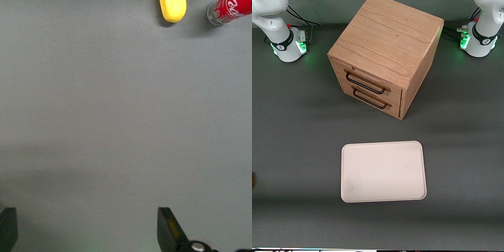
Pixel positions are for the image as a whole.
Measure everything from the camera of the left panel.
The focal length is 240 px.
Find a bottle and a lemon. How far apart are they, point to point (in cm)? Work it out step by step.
Bottle: at (242, 2), depth ≈ 38.7 cm
Lemon: at (172, 0), depth ≈ 44.9 cm
Difference in the image plane ≈ 10.3 cm
Depth difference = 44.9 − 38.7 = 6.2 cm
Straight-line distance = √(difference in the image plane² + depth difference²) = √(10.3² + 6.2²) = 12.0 cm
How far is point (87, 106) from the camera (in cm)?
55.1
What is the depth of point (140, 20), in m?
0.506
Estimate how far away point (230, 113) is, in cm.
55.7
